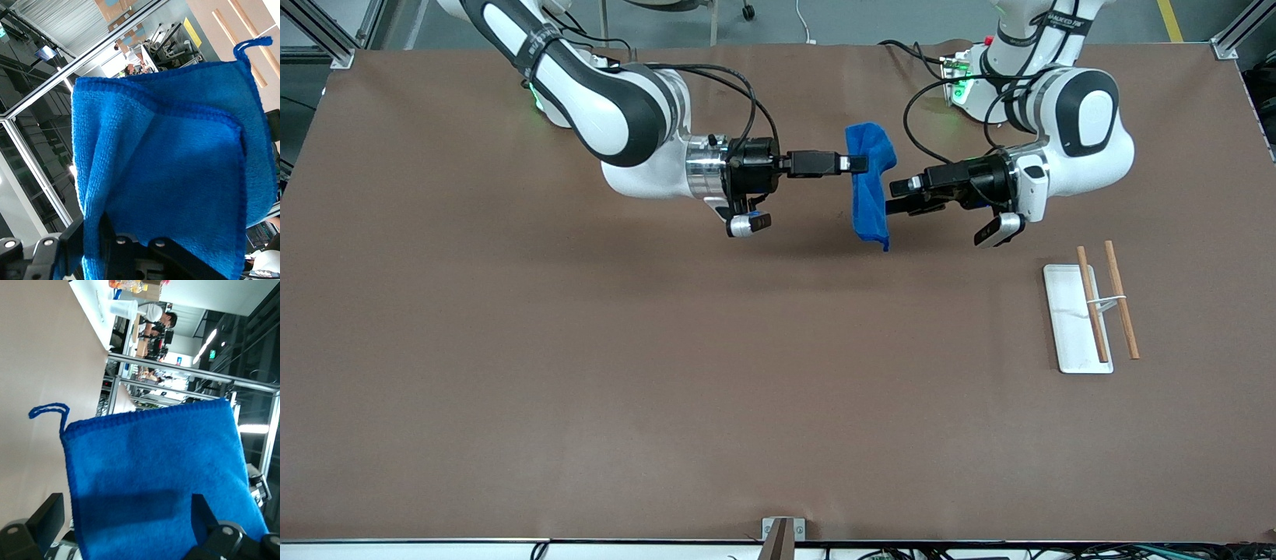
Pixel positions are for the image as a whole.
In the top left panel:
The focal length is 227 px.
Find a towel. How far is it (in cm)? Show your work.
Position in the image: (176, 169)
Endpoints: (74, 164), (273, 157)
Apparent size = sqrt((273 - 74)^2 + (164 - 157)^2) = 199 px
Actual size ≈ 13.2 cm
Depth = focal length * actual size / apparent size = 227 * 13.2 / 199 = 15.1 cm
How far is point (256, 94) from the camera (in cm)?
14.8
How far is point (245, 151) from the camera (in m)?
0.14
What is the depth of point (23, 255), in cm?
10.6
